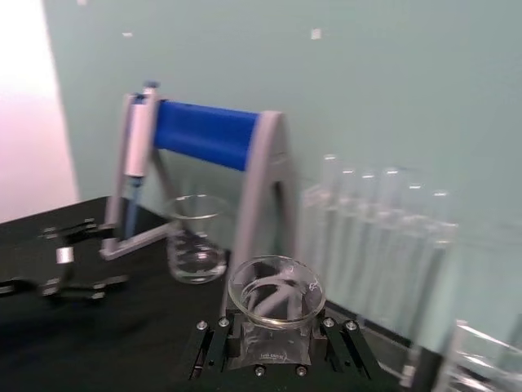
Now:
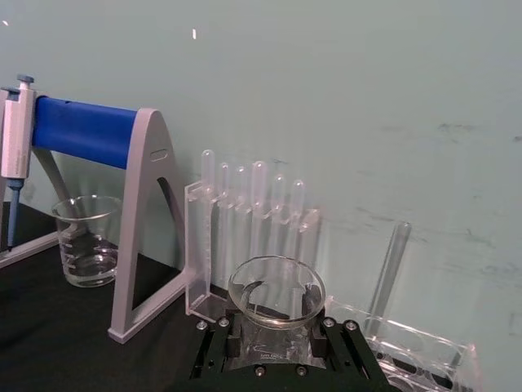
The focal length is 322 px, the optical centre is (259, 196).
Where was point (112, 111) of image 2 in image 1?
[233, 113]
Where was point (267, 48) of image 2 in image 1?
[403, 45]
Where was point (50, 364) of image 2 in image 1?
[168, 355]
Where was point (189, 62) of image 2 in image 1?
[309, 63]
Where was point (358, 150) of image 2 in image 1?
[513, 158]
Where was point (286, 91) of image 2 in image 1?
[422, 91]
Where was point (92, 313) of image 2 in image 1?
[200, 309]
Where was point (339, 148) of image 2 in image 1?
[486, 155]
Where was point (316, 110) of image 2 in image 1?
[460, 113]
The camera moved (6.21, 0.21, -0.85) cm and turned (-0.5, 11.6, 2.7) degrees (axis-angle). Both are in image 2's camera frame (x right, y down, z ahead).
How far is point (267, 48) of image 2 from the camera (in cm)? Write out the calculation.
In image 1: (403, 45)
Lens distortion: small
Corrected for the turn = (403, 45) rotated by (0.5, -11.6, -2.7) degrees = (324, 46)
Shift in x = 324 − 267 = 57 px
Pixels from centre = 324 − 259 = 65 px
Depth = (focal length × move right − pixels from centre × move ahead) ÷ shift = (322 × 6.21 − 65 × (-0.85)) ÷ 57 = (1999.62 − (-55.25)) ÷ 57 = 2054.87 ÷ 57 = 36.1 cm
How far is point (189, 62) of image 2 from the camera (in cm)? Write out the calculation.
In image 1: (309, 63)
Lens distortion: small
Corrected for the turn = (309, 63) rotated by (0.5, -11.6, -2.7) degrees = (237, 60)
Shift in x = 237 − 189 = 48 px
Pixels from centre = 237 − 259 = -22 px
Depth = (focal length × move right − pixels from centre × move ahead) ÷ shift = (322 × 6.21 − (-22) × (-0.85)) ÷ 48 = (1999.62 − 18.7) ÷ 48 = 1980.92 ÷ 48 = 41.3 cm
